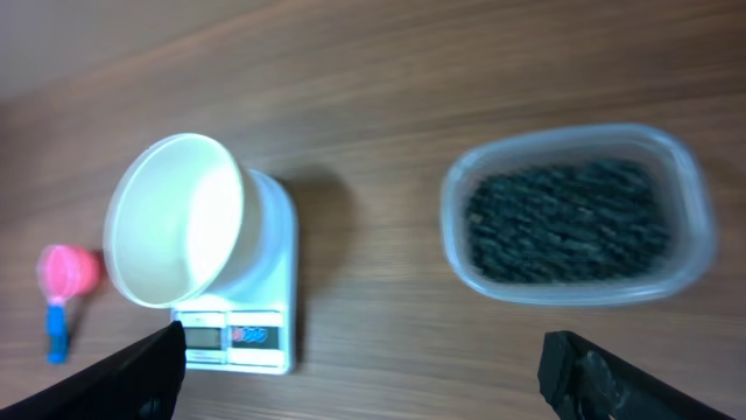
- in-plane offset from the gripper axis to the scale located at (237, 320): 14.1 cm to the left, 20.0 cm down
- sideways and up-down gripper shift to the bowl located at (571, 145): 14.6 cm to the right, 0.0 cm up
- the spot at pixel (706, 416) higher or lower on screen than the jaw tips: lower
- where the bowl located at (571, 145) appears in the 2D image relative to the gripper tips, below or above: above
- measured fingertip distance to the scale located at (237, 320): 34.3 cm
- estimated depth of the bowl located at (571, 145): 27.3 cm
